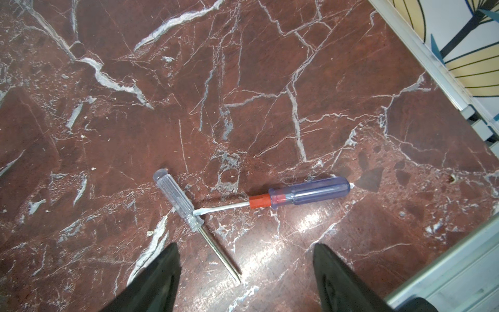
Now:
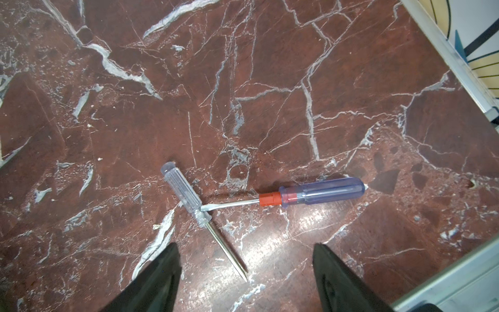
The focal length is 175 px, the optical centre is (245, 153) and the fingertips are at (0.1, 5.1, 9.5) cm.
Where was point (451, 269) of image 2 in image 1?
[438, 262]
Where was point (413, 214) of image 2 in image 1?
[398, 210]
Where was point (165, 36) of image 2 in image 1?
[155, 48]
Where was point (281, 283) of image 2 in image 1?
[274, 283]
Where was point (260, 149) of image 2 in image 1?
[249, 153]
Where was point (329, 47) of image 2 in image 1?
[311, 54]
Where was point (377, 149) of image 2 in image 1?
[361, 149]
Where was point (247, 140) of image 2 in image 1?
[237, 145]
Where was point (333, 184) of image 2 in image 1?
[320, 184]
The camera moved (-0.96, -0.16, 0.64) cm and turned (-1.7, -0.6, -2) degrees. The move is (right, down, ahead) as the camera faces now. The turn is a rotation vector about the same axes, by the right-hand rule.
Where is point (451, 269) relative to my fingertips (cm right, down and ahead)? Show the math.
Match in image 1: (438, 262)
Lens distortion: small
Corrected for the turn = (438, 262) rotated by (1.7, 0.6, 2) degrees = (435, 263)
Shift in x = 435 - 451 = -16 px
Pixels from centre = 435 - 245 = 190 px
Depth = (focal length * move right - pixels from centre * move ahead) / shift = (175 * (-0.96) - 190 * 0.64) / (-16) = (-168 - 121.6) / (-16) = -289.6 / (-16) = 18.1 cm
Right of the camera ~ 21.4 cm
Down from the camera ~ 11.2 cm
From the fingertips = (right, down, depth) - fingertips = (21.4, 11.2, 18.1) - (0.1, 5.1, 9.5) = (21.3, 6.1, 8.6) cm
Is that point where the fingertips would close? no
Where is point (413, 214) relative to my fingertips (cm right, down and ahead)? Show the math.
Match in image 1: (398, 210)
Lens distortion: small
Corrected for the turn = (398, 210) rotated by (1.7, 0.6, 2) degrees = (398, 210)
Shift in x = 398 - 413 = -15 px
Pixels from centre = 398 - 245 = 153 px
Depth = (focal length * move right - pixels from centre * move ahead) / shift = (175 * (-0.96) - 153 * 0.64) / (-15) = (-168 - 97.92) / (-15) = -265.92 / (-15) = 17.7 cm
Right of the camera ~ 17.0 cm
Down from the camera ~ 5.8 cm
From the fingertips = (right, down, depth) - fingertips = (17.0, 5.8, 17.7) - (0.1, 5.1, 9.5) = (16.9, 0.7, 8.2) cm
Is that point where the fingertips would close? no
